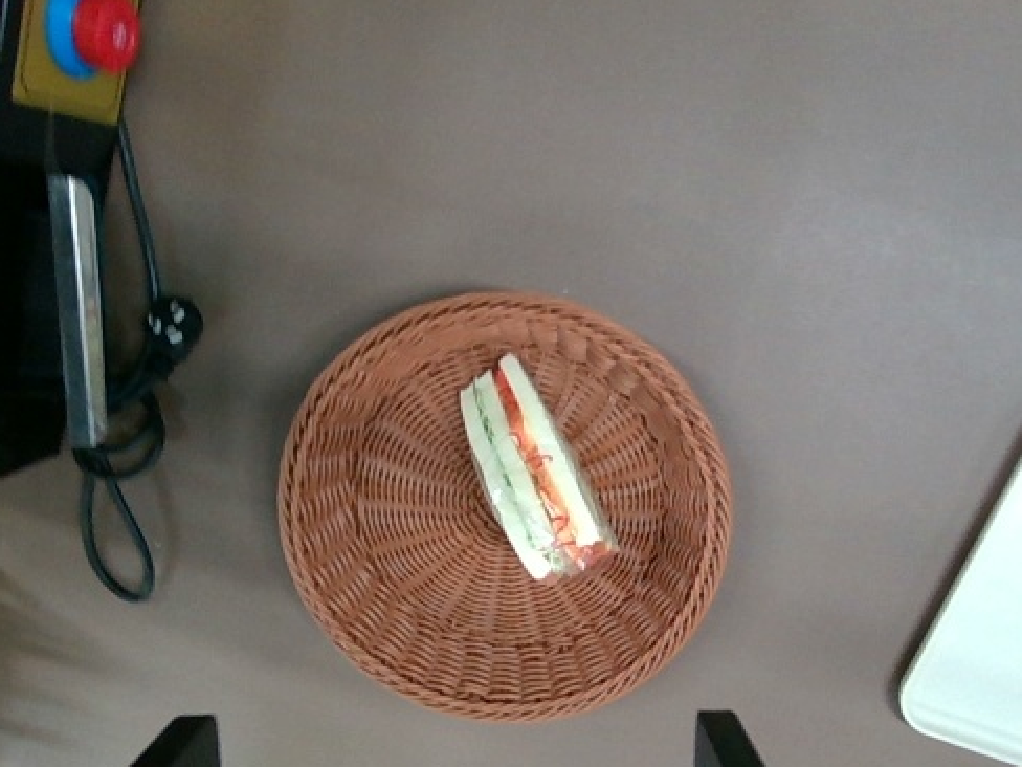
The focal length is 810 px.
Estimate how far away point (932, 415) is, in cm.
55.7
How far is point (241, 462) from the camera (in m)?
0.58
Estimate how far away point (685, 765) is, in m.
0.64
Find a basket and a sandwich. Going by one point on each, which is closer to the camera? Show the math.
Basket: pixel (392, 550), depth ≈ 58.2 cm
Sandwich: pixel (532, 468), depth ≈ 47.5 cm
Depths: 47.5 < 58.2
Closer to the camera: sandwich
